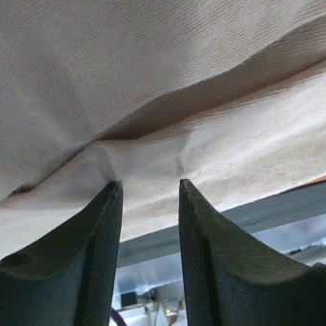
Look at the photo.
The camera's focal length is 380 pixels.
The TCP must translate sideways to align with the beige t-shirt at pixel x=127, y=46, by 4 millimeters left.
